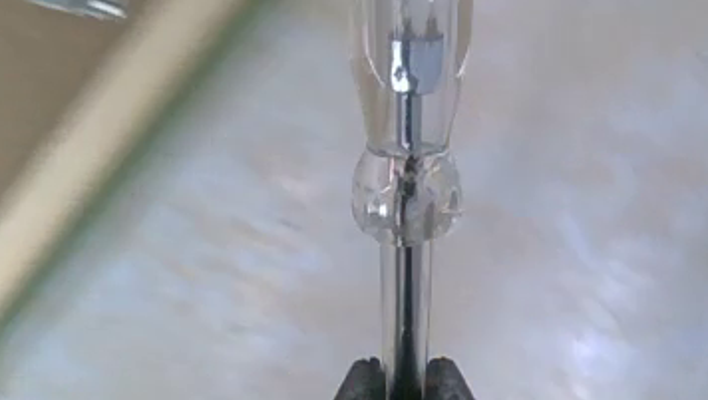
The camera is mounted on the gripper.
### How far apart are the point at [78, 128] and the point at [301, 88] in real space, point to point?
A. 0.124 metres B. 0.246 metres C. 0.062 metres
C.

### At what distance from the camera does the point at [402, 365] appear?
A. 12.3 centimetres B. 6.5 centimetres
A.

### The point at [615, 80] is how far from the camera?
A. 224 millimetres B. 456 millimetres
A.

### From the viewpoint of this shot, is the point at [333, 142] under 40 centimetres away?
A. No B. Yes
B.

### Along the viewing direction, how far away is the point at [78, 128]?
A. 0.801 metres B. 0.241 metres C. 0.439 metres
B.

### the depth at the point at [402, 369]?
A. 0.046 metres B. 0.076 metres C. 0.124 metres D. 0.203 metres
C.

